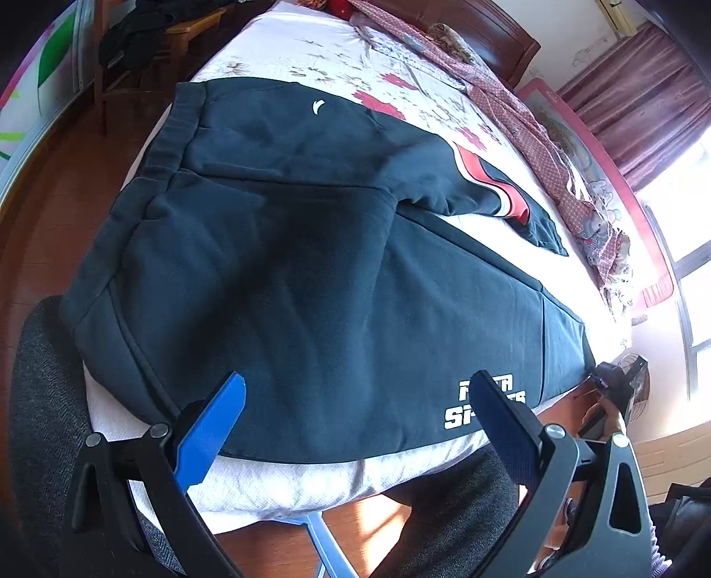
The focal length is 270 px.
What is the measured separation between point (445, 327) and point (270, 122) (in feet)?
0.929

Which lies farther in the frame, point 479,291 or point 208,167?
point 479,291

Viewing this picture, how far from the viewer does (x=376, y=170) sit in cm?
26.0

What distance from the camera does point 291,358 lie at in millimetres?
168

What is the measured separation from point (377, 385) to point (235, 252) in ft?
0.455

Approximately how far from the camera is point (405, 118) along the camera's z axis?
0.446 meters

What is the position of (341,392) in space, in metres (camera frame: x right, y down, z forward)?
(-0.008, 0.063, 0.179)

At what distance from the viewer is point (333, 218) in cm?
21.4

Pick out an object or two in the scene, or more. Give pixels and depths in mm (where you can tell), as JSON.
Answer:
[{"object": "wooden headboard", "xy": [489, 31]}, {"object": "white bed", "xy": [284, 484], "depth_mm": 150}]

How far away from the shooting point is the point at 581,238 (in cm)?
67.4

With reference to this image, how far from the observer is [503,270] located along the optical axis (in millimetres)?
335

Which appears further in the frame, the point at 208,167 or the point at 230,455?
the point at 208,167

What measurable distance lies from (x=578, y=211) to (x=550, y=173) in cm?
16.9

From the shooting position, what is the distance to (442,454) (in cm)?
22.3

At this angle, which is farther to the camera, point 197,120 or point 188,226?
point 197,120

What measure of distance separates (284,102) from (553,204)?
88.7 cm

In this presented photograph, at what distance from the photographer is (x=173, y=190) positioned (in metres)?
0.160

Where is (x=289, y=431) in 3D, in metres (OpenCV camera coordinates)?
(-0.040, 0.082, 0.154)
